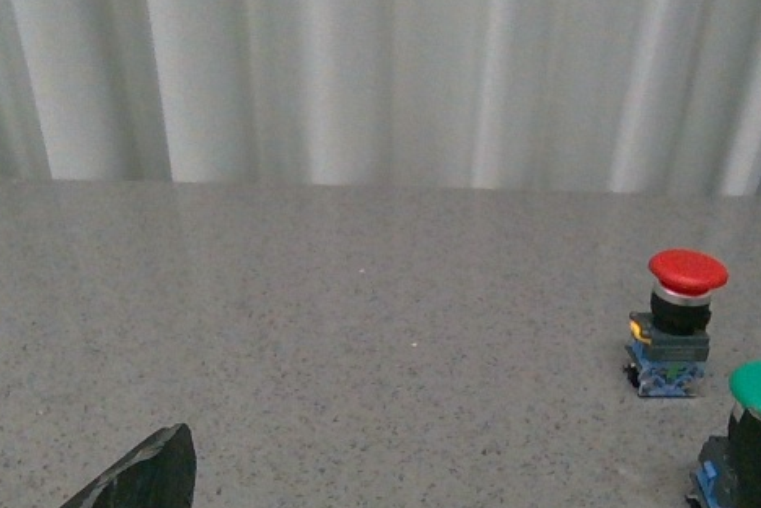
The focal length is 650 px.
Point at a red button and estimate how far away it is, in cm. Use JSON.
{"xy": [687, 272], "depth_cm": 32.6}
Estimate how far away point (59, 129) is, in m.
0.642
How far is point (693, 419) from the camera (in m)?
0.345
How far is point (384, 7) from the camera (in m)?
0.598
